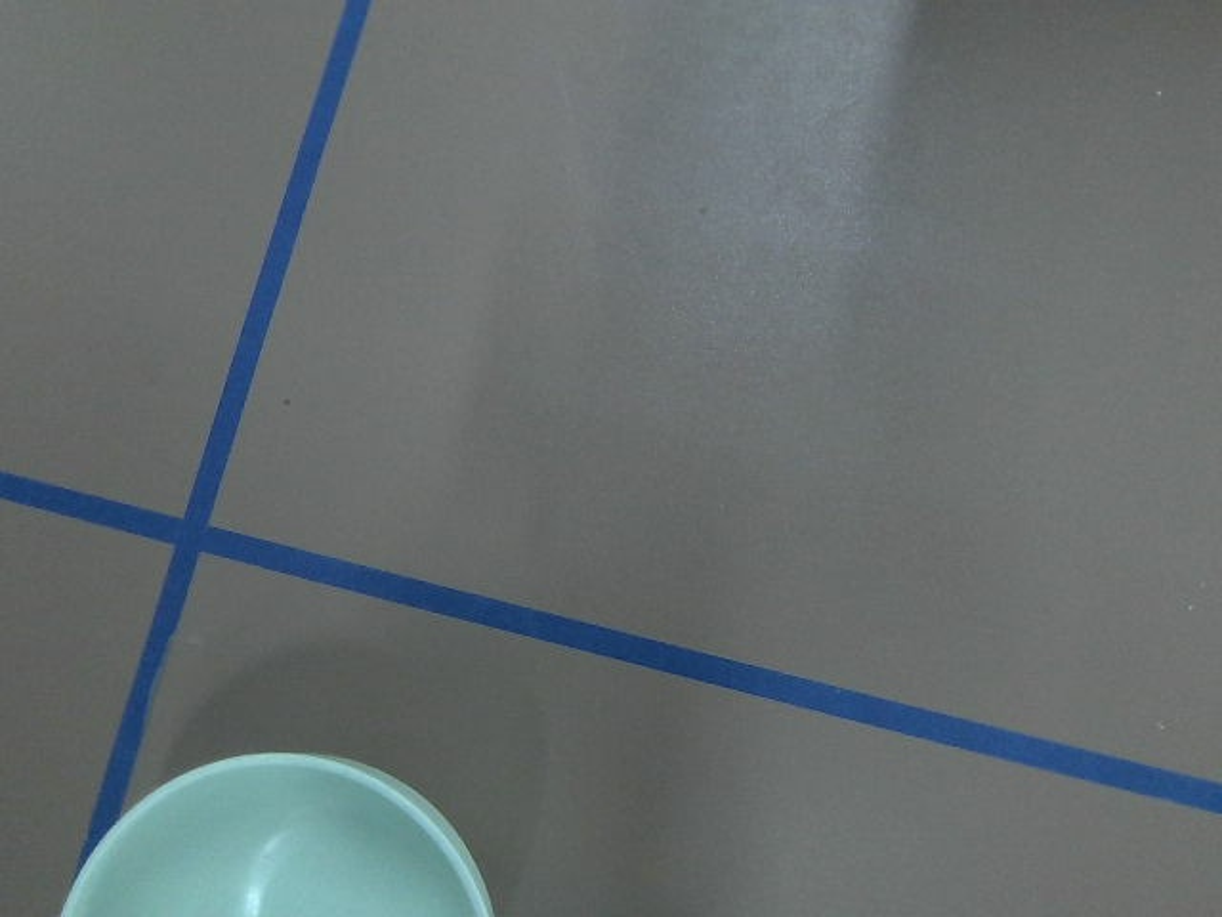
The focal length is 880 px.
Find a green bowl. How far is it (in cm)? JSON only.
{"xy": [256, 835], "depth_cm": 30.0}
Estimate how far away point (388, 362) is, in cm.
33.4
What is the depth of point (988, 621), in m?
0.311
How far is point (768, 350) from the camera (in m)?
0.326
